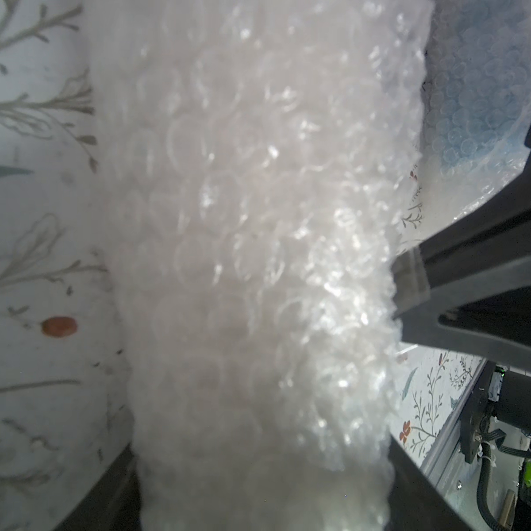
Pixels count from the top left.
Measured from the fingertips in the gripper frame, the long bubble wrap roll located at (x=258, y=104) lies 2 millimeters to the left, 88 millimeters up and 4 millimeters back.
